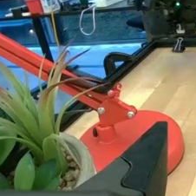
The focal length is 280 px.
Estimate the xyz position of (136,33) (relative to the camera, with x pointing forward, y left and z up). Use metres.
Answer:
(3.407, -0.473, 0.793)

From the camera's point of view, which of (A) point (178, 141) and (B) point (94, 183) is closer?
(B) point (94, 183)

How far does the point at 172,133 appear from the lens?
1.195ft

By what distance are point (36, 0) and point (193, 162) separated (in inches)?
102.63

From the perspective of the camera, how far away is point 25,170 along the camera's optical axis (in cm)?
17.0

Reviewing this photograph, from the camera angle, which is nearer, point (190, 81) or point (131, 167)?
point (131, 167)

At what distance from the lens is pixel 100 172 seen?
0.222 ft

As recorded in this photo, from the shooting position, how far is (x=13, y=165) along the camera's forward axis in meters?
0.191

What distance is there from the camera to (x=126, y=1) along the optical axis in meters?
2.295

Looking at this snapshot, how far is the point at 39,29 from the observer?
11.015 ft

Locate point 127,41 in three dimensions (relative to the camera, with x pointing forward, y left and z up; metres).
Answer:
(3.493, -0.377, 0.699)

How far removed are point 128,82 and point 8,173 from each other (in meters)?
0.464

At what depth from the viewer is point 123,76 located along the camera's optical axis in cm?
66.8

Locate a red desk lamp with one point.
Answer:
[134, 123]

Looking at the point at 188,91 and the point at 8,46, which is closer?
the point at 8,46

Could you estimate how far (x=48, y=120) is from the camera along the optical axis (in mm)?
189

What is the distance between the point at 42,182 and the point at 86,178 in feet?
0.083

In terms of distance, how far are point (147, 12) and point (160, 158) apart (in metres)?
0.557
